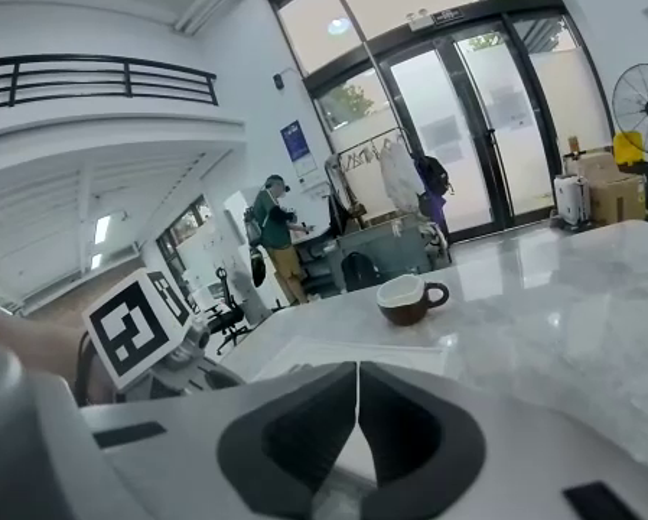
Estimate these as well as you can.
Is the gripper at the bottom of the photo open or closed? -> The gripper is closed or very nearly closed.
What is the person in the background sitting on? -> Nothing, the person is standing.
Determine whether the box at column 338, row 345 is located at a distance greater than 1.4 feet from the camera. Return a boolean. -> False
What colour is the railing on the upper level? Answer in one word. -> Black
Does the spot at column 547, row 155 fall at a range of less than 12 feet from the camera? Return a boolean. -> True
